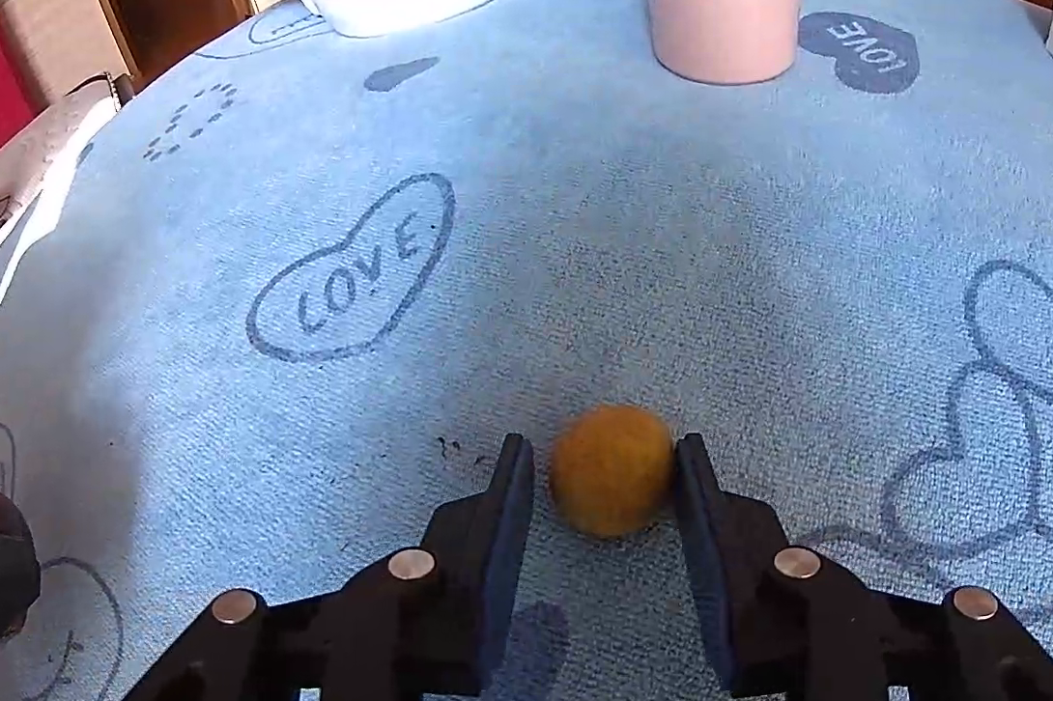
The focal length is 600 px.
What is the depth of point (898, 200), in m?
0.17
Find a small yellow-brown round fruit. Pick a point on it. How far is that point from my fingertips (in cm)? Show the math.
Where the fingertips would meet: pixel (603, 468), depth: about 12.9 cm
Small yellow-brown round fruit: pixel (612, 462), depth: about 11.3 cm
Ahead = object depth - fingertip depth = 11.3 - 12.9 = -1.6 cm
Right of the fingertips: about 0.2 cm
Down from the fingertips: about -0.6 cm
Distance = sqrt(ahead^2 + right^2 + down^2) = sqrt((-1.6)^2 + 0.2^2 + (-0.6)^2) = 1.7 cm
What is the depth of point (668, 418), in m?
0.14
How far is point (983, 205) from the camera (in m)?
0.17
